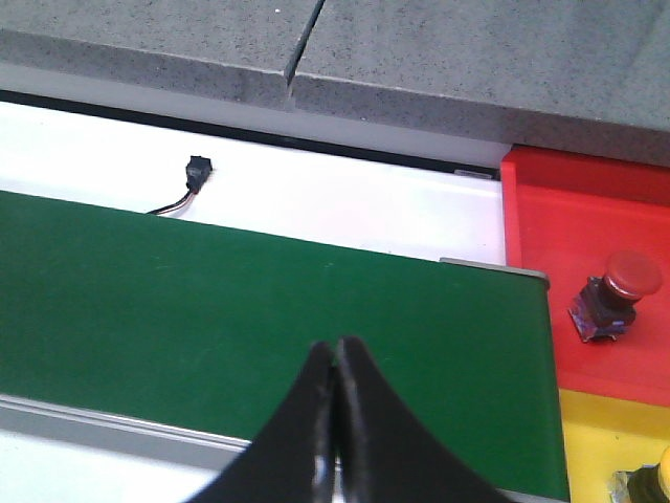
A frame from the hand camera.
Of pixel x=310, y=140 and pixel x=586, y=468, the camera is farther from pixel x=310, y=140.
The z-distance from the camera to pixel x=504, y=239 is 0.482m.
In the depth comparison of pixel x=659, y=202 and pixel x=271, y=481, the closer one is pixel x=271, y=481.
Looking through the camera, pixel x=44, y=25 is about 0.499m away.
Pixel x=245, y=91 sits 0.494m from the camera.
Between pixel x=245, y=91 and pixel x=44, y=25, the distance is 0.204m.
